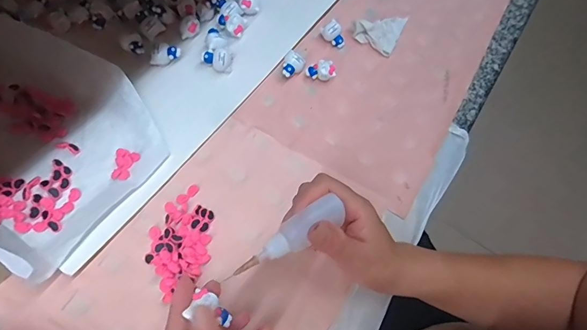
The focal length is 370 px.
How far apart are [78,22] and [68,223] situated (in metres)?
0.248

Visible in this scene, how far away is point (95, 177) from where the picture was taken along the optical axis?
36.4cm

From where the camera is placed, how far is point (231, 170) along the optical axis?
39.3cm

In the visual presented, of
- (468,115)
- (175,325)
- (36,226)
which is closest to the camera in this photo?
(175,325)

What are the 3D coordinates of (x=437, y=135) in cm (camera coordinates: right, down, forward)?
(17.3, -3.6, 44.8)

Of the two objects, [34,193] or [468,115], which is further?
[468,115]

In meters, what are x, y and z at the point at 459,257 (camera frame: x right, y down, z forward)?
(0.157, 0.087, 0.353)

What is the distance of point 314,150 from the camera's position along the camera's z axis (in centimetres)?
41.8

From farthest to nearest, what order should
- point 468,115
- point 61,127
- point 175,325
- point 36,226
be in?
point 468,115 > point 61,127 > point 36,226 > point 175,325

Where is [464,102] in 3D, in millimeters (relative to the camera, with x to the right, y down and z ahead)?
(219, -80, 477)

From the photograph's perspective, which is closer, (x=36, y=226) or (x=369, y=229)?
(x=369, y=229)

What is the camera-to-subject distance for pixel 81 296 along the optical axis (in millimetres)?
331

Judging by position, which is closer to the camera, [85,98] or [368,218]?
[368,218]

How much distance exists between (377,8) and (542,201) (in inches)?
36.90

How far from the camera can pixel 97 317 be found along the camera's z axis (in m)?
0.327

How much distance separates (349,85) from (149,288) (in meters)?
0.321

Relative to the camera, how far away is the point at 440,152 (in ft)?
1.435

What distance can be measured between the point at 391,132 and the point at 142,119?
0.277 meters

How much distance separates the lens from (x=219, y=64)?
16.95 inches

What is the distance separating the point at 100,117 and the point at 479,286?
403 mm

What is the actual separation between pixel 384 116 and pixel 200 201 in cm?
23.6

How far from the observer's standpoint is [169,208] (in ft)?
1.216

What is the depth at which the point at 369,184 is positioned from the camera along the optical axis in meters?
0.409
